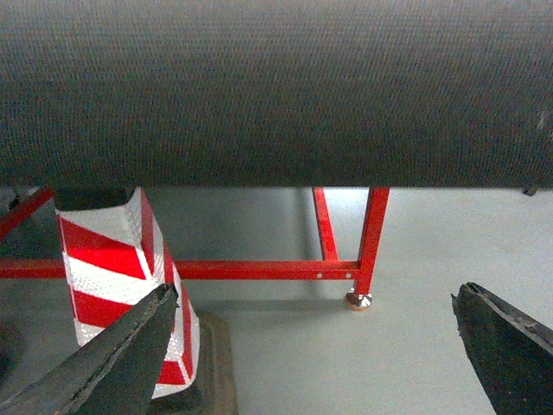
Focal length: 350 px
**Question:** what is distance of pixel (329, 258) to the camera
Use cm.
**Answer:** 100.7

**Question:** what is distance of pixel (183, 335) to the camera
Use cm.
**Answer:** 68.7

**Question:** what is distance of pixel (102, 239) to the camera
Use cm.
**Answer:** 52.9

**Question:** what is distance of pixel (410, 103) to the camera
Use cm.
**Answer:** 12.3

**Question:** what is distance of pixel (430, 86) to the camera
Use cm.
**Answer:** 12.1

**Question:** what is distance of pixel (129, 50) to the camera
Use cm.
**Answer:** 11.7

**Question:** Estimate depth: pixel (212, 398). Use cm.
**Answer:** 75.4

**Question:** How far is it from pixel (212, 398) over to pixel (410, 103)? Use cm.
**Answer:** 79.6

